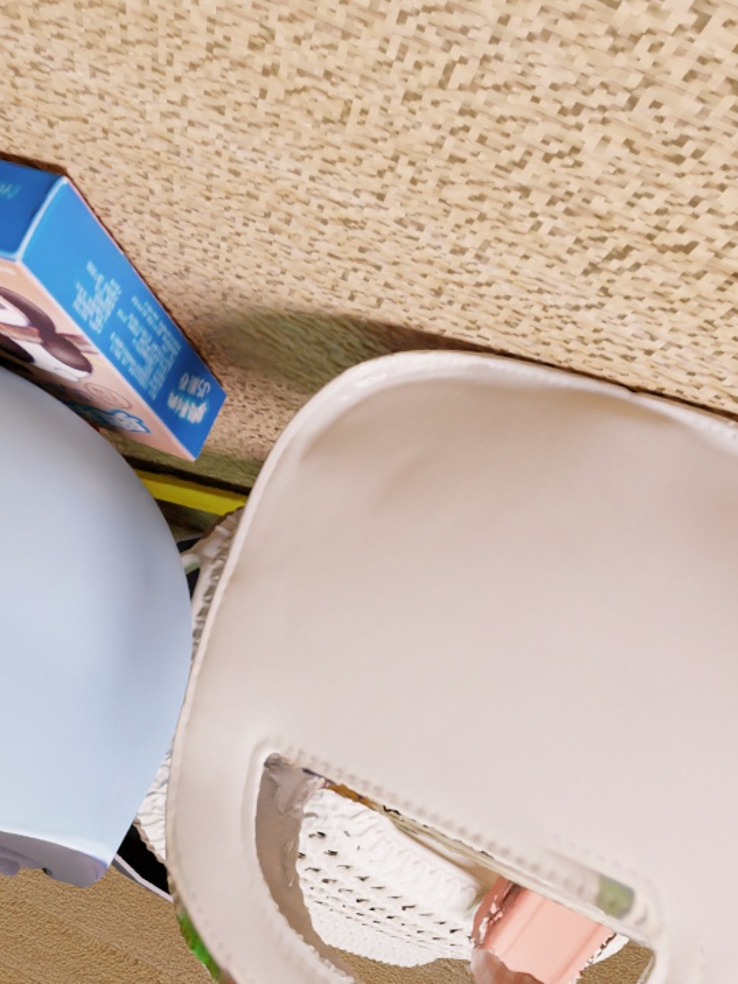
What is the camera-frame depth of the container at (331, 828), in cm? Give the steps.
Edges: (177, 544), (574, 983)
Actual size across the line of sight: about 26.7 cm
Apparent size = sqrt((574 - 177)^2 + (983 - 544)^2) = 592 px
Focal length: about 1250 px
Depth = focal length * actual size / apparent size = 1250 * 26.7 / 592 = 56.4 cm
